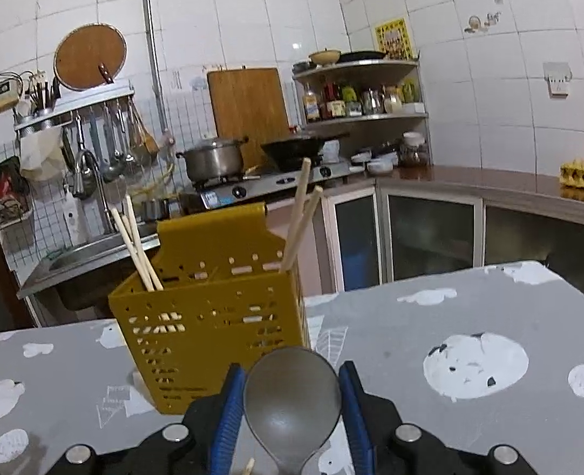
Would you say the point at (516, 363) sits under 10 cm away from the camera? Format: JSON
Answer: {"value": false}
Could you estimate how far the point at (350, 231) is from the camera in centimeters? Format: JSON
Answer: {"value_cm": 149.2}
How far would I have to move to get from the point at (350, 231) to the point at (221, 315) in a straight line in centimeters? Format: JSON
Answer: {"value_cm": 130.1}
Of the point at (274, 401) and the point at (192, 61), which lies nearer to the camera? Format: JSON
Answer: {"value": "point at (274, 401)"}
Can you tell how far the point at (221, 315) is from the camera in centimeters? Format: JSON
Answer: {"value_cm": 23.2}
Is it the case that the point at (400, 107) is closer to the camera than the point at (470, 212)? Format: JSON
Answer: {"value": false}
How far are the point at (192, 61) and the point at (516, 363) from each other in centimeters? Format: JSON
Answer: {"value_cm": 180.8}
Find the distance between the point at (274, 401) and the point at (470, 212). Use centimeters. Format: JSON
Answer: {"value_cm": 125.2}
